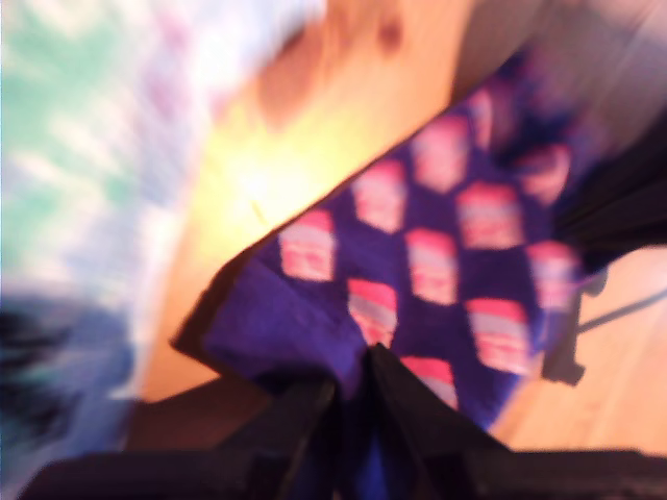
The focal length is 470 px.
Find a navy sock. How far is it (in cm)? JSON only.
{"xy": [437, 261], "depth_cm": 14.7}
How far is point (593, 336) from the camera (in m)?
0.21
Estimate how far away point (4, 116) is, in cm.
12.4
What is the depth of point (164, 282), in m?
0.14
